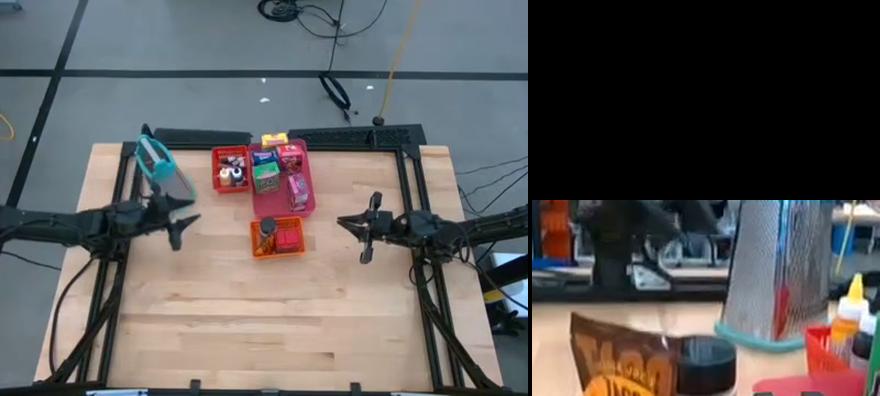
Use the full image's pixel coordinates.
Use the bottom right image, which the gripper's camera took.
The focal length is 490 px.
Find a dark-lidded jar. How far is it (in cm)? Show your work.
Location: (704, 368)
Endpoints: (677, 384), (734, 384)
Size in the image = 734 − 677 = 57 px
Real size ≈ 3.4 cm
Depth = focal length × real size / size in the image = 490 × 3.4 / 57 = 29.2 cm
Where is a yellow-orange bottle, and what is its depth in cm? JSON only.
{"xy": [853, 313], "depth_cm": 45.0}
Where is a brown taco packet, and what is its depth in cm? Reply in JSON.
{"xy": [623, 389], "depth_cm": 29.7}
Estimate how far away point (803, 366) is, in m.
0.55
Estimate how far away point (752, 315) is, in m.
0.58
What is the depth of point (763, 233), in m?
0.55
